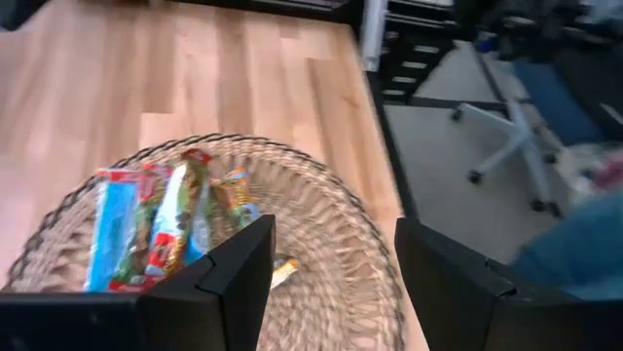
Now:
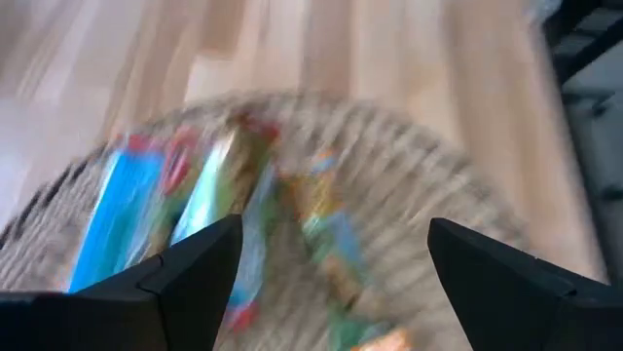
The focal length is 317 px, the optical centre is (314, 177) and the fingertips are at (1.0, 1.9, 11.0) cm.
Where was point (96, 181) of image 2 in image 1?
[87, 205]
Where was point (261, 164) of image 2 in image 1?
[202, 180]
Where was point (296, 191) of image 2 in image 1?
[223, 193]
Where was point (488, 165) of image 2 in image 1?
[340, 164]
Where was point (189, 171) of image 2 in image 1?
[156, 188]
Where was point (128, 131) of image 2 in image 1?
[103, 168]
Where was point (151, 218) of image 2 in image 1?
[136, 220]
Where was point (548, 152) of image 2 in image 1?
[375, 154]
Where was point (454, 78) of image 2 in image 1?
[316, 116]
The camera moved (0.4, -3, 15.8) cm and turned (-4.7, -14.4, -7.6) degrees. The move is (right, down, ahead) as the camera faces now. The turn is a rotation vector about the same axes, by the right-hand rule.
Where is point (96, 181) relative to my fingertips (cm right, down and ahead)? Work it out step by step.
In image 1: (87, 205)
Lens distortion: small
Without the rotation = (87, 205) rotated by (4.7, 14.4, 7.6) degrees = (191, 155)
Parallax in x = 191 - 96 = 95 px
Pixels from centre = 191 - 314 = -123 px
Depth = (focal length * move right - pixels from centre * move ahead) / parallax = (317 * 0.4 - (-123) * 15.8) / 95 = (126.8 - (-1943.4)) / 95 = 2070.2 / 95 = 21.8 cm
Right of the camera ~ -15.2 cm
Down from the camera ~ 0.3 cm
Offset = (right, down, depth) - fingertips = (-15.2, 0.3, 21.8) - (1.0, 1.9, 11.0) = (-16.2, -1.6, 10.8) cm
Between the fingers? no
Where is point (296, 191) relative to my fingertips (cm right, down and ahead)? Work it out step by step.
In image 1: (223, 193)
Lens distortion: small
Without the rotation = (223, 193) rotated by (4.7, 14.4, 7.6) degrees = (305, 160)
Parallax in y = 160 - 191 = -31 px
Pixels from centre = 160 - 177 = -17 px
Depth = (focal length * move down - pixels from centre * move ahead) / parallax = (317 * (-3) - (-17) * 15.8) / (-31) = (-951 - (-268.6)) / (-31) = -682.4 / (-31) = 22.0 cm
Right of the camera = (x - centre x) * depth / focal length = (296 - 314) * 22.0 / 317 = -1.2 cm
Down from the camera = (y - centre y) * depth / focal length = (191 - 177) * 22.0 / 317 = 1.0 cm
Offset = (right, down, depth) - fingertips = (-1.2, 1.0, 22.0) - (1.0, 1.9, 11.0) = (-2.2, -0.9, 11.0) cm
Between the fingers? no
